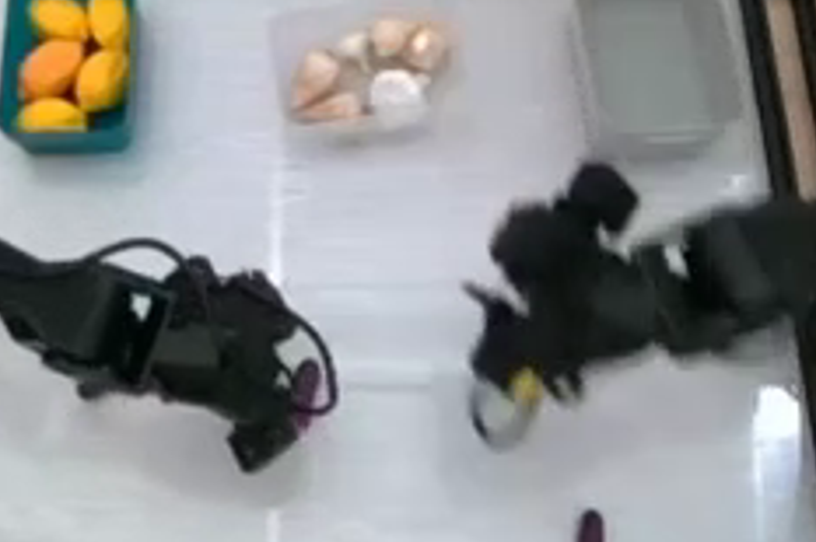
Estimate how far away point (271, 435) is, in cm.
85.5
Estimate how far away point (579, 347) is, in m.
0.688
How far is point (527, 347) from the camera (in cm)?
80.2
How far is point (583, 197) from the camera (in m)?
0.832
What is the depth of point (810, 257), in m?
0.670
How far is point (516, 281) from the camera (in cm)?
76.0
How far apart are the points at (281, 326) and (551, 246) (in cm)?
21.7
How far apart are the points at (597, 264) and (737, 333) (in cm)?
12.2
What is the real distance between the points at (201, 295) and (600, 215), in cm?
33.1
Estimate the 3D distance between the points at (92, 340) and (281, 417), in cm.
18.2
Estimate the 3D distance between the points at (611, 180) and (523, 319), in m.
0.124
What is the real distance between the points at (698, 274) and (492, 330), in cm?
16.6
